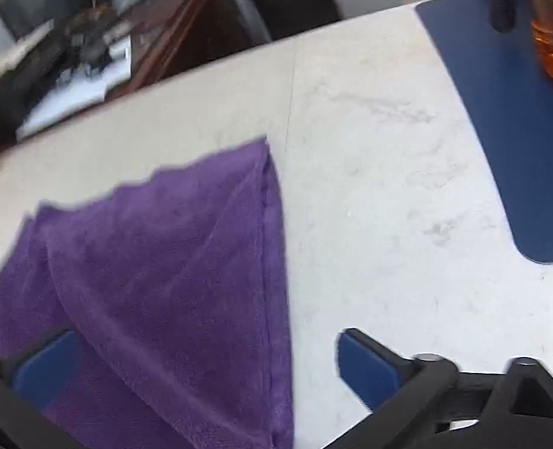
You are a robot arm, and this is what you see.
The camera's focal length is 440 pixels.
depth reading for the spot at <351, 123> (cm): 36.6
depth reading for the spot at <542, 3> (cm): 26.3
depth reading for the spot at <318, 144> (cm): 36.4
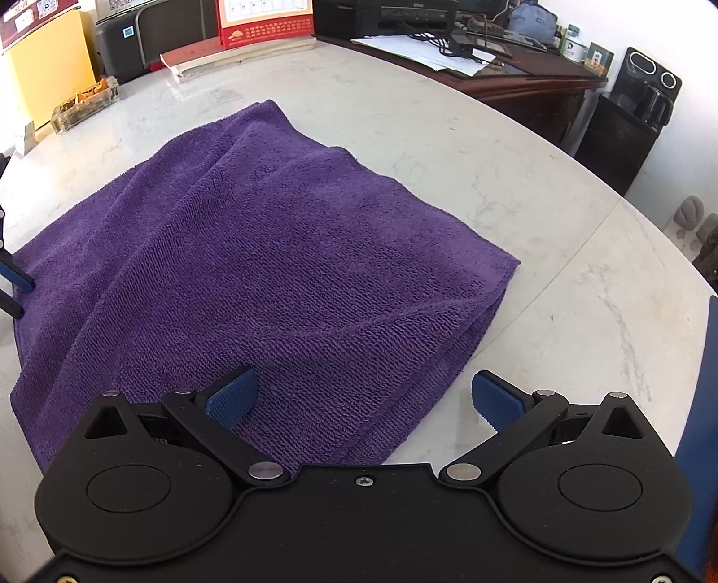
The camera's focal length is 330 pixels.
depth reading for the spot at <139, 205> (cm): 21.1
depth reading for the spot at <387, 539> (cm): 4.0
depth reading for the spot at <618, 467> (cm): 4.4
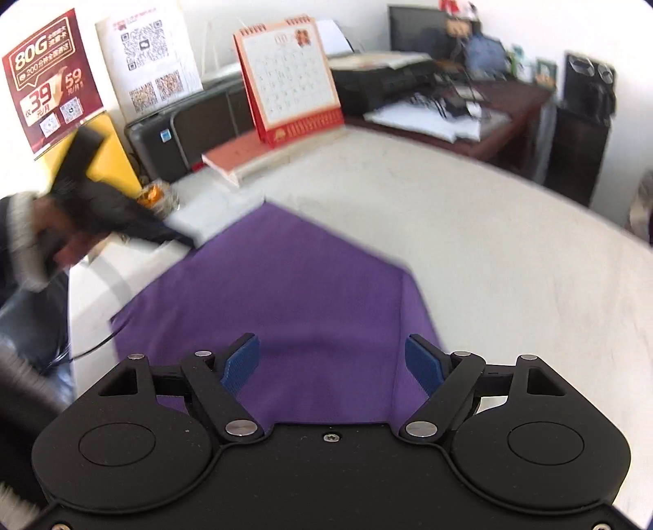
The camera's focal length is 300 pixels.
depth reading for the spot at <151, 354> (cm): 28.6
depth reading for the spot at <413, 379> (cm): 23.2
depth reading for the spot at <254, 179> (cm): 53.1
